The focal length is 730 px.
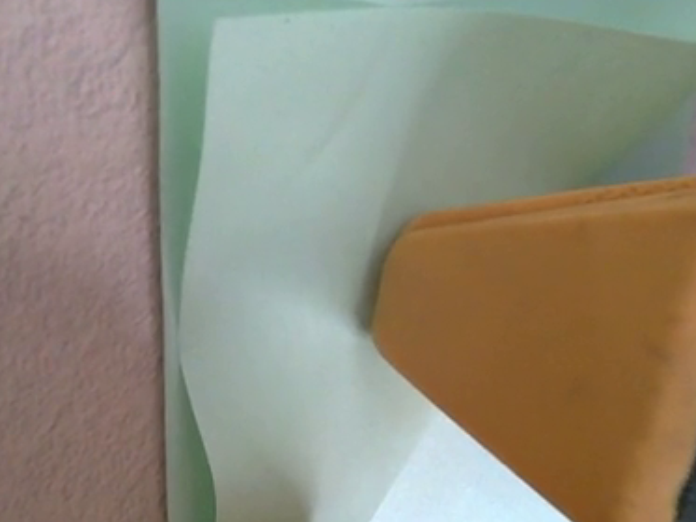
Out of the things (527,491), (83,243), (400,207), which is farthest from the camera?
(527,491)

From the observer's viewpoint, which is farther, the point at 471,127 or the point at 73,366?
the point at 471,127

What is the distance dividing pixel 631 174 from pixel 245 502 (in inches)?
3.17

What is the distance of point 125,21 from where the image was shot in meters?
0.062

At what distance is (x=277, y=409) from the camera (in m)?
0.086

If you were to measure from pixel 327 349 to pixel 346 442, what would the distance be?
0.60 inches

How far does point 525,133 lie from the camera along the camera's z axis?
0.320ft

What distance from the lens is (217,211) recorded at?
7.3 cm

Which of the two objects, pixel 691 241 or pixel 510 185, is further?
pixel 510 185

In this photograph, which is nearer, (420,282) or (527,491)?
(420,282)

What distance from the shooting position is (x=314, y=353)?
0.285ft

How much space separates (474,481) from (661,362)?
0.062 metres

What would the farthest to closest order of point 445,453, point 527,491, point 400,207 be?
point 527,491 → point 445,453 → point 400,207

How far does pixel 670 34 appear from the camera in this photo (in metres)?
0.112

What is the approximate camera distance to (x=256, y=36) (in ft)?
0.231

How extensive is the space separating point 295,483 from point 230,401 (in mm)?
18

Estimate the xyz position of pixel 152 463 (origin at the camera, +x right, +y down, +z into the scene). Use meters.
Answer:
(-0.021, 0.022, 0.076)

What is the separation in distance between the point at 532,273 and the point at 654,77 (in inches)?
2.05

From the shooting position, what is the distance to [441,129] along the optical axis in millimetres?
89

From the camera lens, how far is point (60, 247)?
63mm

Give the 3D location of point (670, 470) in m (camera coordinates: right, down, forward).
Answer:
(0.029, 0.019, 0.065)

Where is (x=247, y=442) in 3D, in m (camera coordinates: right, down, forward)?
(-0.012, 0.021, 0.084)

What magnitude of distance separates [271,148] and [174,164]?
0.011 meters
